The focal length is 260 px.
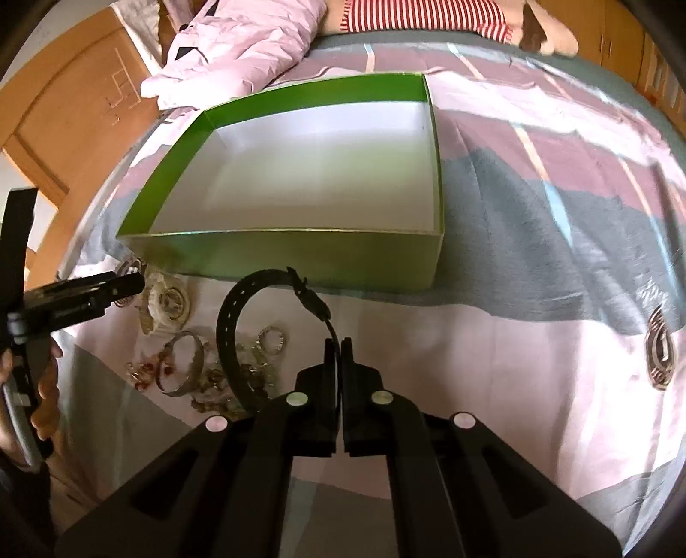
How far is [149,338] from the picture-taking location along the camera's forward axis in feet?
0.695

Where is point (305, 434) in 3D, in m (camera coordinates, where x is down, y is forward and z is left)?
(0.045, 0.068, 0.010)

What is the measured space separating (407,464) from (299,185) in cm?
25.0

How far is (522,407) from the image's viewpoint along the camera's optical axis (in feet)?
0.411

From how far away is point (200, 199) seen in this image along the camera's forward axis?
281 mm

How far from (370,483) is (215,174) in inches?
14.31

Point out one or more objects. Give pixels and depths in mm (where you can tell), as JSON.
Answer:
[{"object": "open green box", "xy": [296, 257], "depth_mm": 156}, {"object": "pink quilt", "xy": [240, 47]}, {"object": "black band bracelet", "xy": [227, 317]}, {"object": "striped-legged soft toy", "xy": [428, 16]}]

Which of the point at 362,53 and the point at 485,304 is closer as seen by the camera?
the point at 485,304

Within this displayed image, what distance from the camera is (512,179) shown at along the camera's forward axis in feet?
0.573

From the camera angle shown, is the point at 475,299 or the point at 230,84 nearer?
the point at 475,299

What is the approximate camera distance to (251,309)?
0.202m

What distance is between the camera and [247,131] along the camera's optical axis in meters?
0.294

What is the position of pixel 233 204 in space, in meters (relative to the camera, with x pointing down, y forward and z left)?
(-0.081, 0.261, 0.114)

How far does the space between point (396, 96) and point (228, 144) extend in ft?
0.755

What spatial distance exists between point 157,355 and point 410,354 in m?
0.224

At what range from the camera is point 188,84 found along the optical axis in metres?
0.361

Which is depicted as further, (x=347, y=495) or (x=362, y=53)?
(x=362, y=53)

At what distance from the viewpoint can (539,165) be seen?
0.204m
